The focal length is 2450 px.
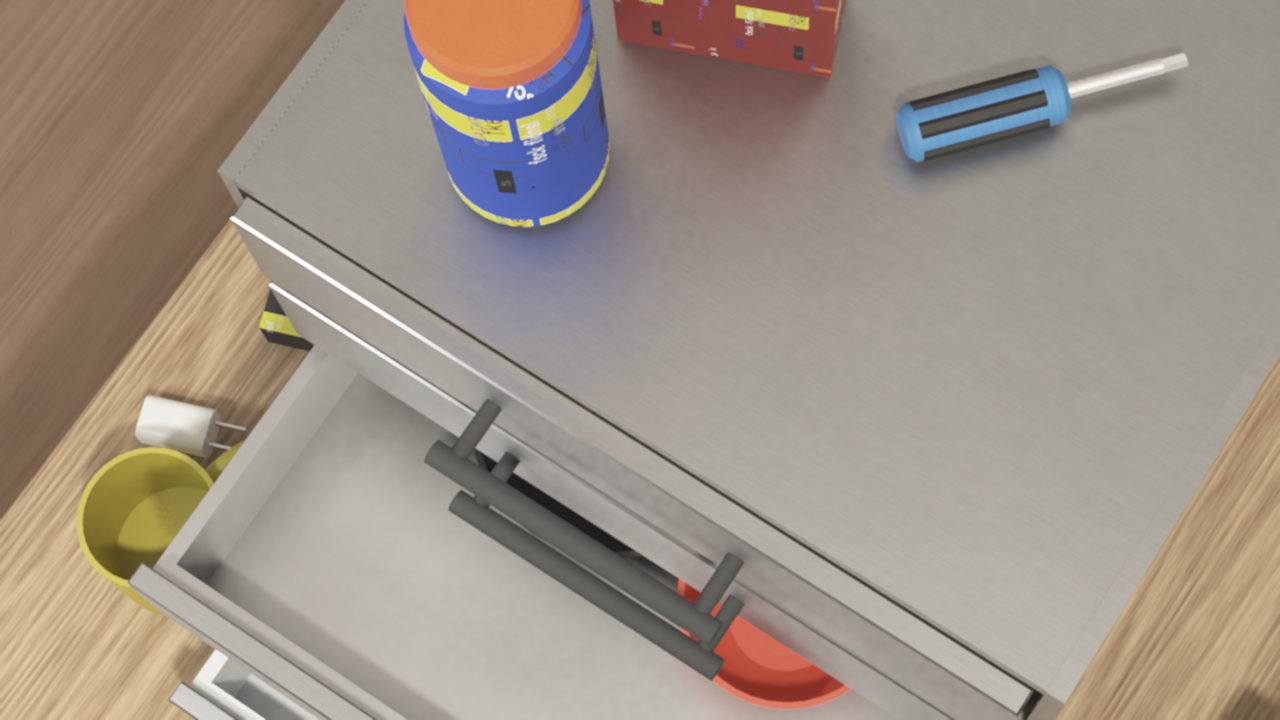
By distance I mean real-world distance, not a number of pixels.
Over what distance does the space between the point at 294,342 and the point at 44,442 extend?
2.900 feet

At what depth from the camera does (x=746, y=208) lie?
38.08 inches

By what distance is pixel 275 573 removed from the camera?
1.18 metres

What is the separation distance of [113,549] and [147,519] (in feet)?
0.09

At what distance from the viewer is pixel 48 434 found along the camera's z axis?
7.234 ft

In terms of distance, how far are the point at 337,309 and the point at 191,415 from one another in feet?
1.24

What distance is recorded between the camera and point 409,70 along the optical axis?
99.1 cm

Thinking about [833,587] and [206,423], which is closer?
[833,587]

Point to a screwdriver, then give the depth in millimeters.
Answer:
(1005, 107), 949 millimeters

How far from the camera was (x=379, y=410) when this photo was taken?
120.6 centimetres

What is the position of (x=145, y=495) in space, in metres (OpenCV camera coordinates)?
(-0.277, 0.076, 1.372)

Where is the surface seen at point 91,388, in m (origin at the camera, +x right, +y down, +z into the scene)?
(-0.497, 0.026, 2.216)

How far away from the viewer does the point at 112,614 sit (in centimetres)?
136.3

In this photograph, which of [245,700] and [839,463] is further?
[245,700]

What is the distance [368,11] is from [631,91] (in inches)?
4.48

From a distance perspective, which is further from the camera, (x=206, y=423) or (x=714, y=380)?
(x=206, y=423)

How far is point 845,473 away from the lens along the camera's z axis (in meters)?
0.93

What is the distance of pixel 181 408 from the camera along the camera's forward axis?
4.506 feet
